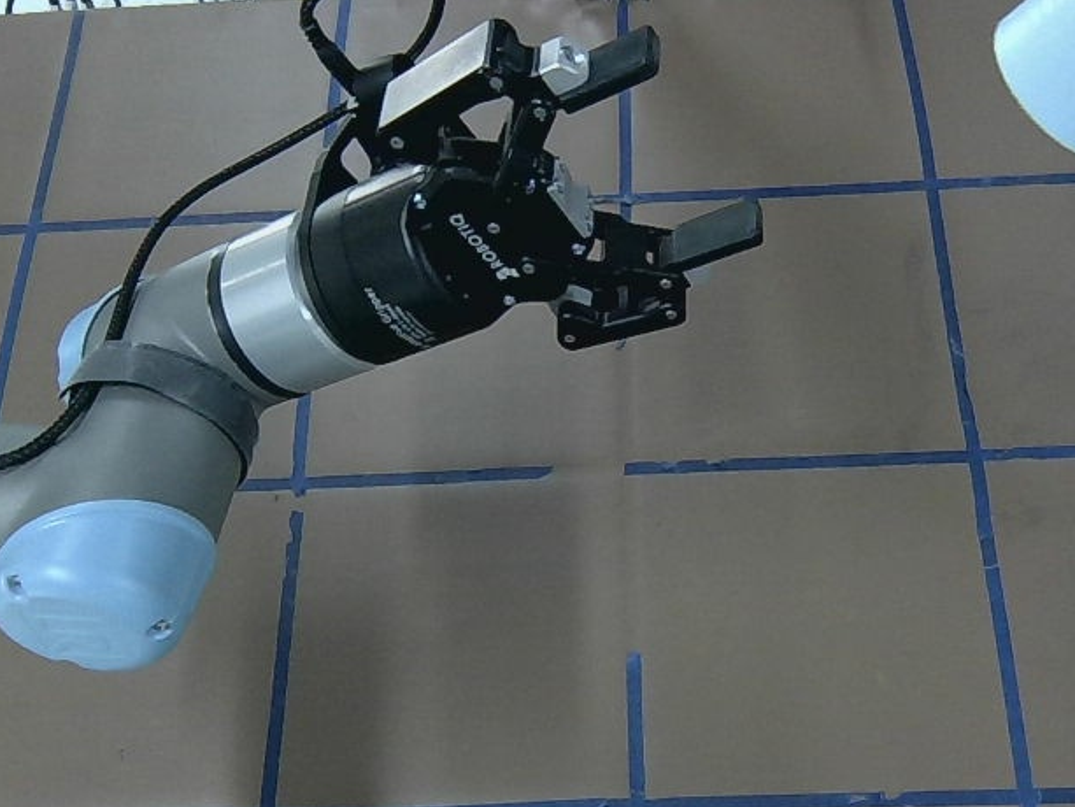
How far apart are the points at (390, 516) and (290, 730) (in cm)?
16.3
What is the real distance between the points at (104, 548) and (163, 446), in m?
0.05
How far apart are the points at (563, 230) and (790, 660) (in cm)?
42.1
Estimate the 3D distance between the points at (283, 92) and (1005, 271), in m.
0.61
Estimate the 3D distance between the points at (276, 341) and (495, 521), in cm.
37.1
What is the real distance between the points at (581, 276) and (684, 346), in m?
0.42
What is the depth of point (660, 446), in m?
0.90
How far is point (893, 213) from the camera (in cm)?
95.8
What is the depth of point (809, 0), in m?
1.05
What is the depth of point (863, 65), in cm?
102.4
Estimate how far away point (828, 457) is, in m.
0.88
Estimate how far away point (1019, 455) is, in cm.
87.1
